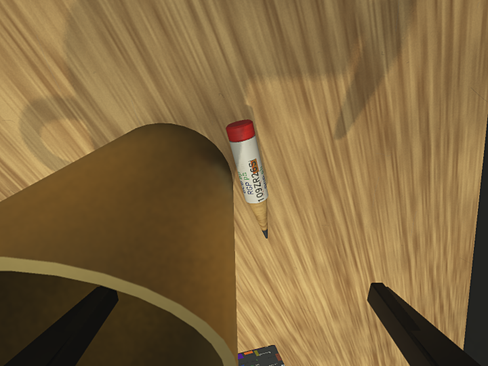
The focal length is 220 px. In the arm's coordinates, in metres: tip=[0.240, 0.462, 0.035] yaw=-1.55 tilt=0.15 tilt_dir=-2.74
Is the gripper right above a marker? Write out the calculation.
Marker: at (249, 169)
Going straight down, the gripper lands at: (237, 196)
Error right in the image: about 0.007 m
Error up in the image: about 0.028 m
Image right, in the arm's axes = (cos(yaw), sin(yaw)) = (cos(-1.55), sin(-1.55)) = (0.021, -1.000)
Image up, in the arm's axes = (-sin(yaw), cos(yaw)) = (1.000, 0.021)
Move = error right * image right + error up * image up = 0.007 * (0.021, -1.000) + 0.028 * (1.000, 0.021) = (0.028, -0.006) m
Goal = tip + move = (0.240, 0.462) + (0.028, -0.006) = (0.268, 0.456) m
Length of the move = sqrt(0.028^2 + (-0.006)^2) = 0.029 m
Lined up (within 0.02 m)? 0.029 >= 0.02, so no
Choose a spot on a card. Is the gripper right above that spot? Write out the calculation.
Card: at (261, 357)
Going straight down, the gripper lands at: (237, 196)
Error right in the image: about 0.026 m
Error up in the image: about -0.216 m
Image right, in the arm's axes = (cos(yaw), sin(yaw)) = (cos(-1.55), sin(-1.55)) = (0.021, -1.000)
Image up, in the arm's axes = (-sin(yaw), cos(yaw)) = (1.000, 0.021)
Move = error right * image right + error up * image up = 0.026 * (0.021, -1.000) + (-0.216) * (1.000, 0.021) = (-0.215, -0.031) m
Goal = tip + move = (0.240, 0.462) + (-0.215, -0.031) = (0.025, 0.431) m
Length of the move = sqrt((-0.215)^2 + (-0.031)^2) = 0.217 m
Lined up (within 0.02 m)? 0.217 >= 0.02, so no
